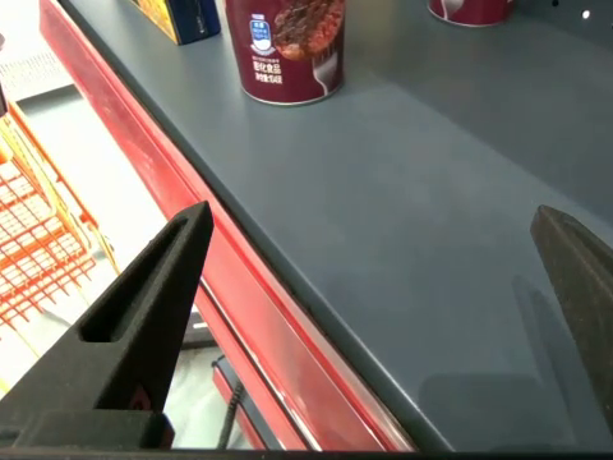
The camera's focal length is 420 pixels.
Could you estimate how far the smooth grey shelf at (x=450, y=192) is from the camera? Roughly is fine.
Around 21 centimeters.
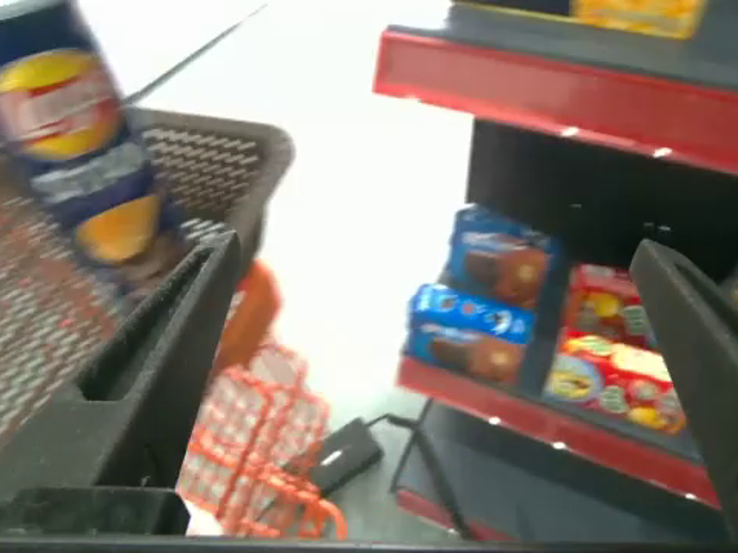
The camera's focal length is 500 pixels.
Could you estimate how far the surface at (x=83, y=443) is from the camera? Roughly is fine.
Around 7 centimeters.
